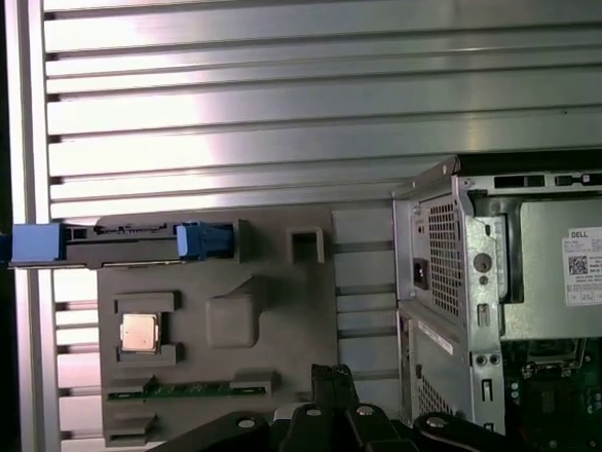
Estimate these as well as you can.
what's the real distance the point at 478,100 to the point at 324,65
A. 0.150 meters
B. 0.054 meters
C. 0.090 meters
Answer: A
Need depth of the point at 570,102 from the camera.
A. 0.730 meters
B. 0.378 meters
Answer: B
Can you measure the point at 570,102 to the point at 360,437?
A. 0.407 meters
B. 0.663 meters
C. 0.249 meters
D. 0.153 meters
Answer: A
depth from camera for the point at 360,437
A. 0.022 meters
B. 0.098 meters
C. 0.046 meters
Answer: B
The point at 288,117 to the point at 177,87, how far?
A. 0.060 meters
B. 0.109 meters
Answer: B
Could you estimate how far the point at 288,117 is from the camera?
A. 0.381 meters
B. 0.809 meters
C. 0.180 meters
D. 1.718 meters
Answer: A
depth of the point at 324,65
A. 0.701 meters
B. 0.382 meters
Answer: B
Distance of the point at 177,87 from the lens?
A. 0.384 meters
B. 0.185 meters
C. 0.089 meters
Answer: A
